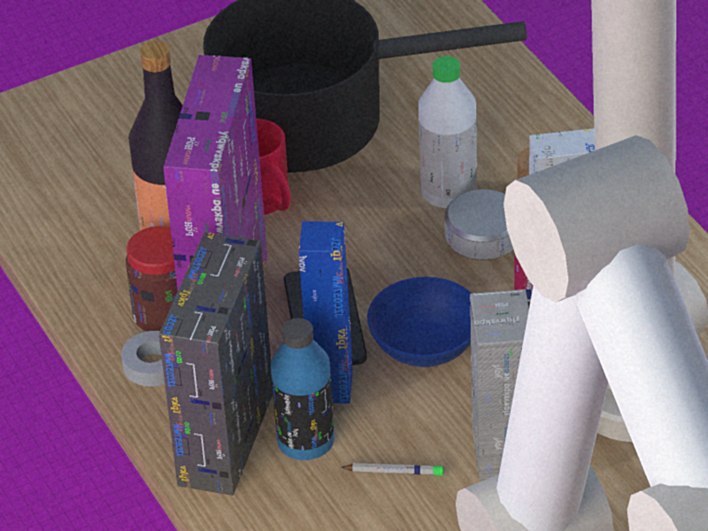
Can you measure pixel <585, 315> to the box seen at <217, 363> in feet? No need to be exact. Just the number.
Answer: 2
whats closer to the camera pixel <1, 435> or the box seen at <217, 363>
Answer: box seen at <217, 363>
Can you tell me which is farther away, pixel <509, 404> or pixel <66, 380>?
Answer: pixel <66, 380>
Please report the distance between the lens and the can seen at <478, 225>. [feet] No need to be exact. Just the number.
Answer: 10
Can you tell how far pixel <179, 270> is from the camera in feet? No need to be exact. Just the number.
Answer: 9
